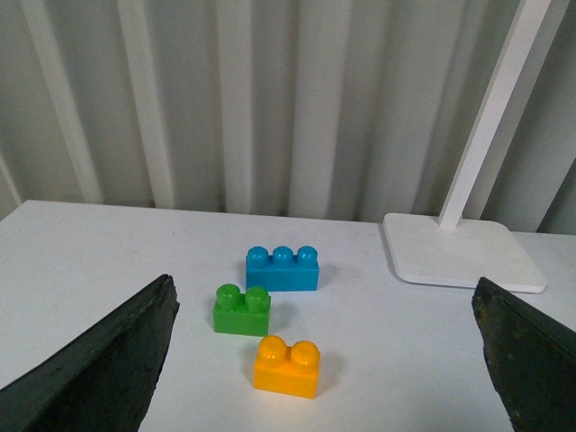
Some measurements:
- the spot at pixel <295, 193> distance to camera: 67.3 centimeters.
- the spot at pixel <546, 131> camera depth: 59.6 centimeters.
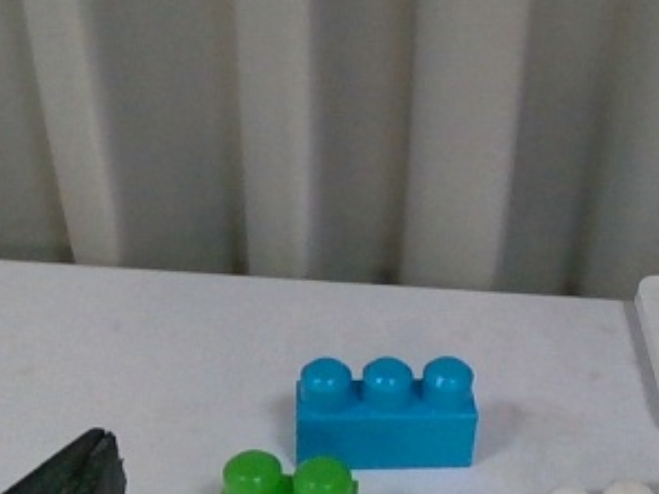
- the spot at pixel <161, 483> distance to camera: 48.0 centimeters.
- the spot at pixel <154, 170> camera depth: 69.7 centimeters.
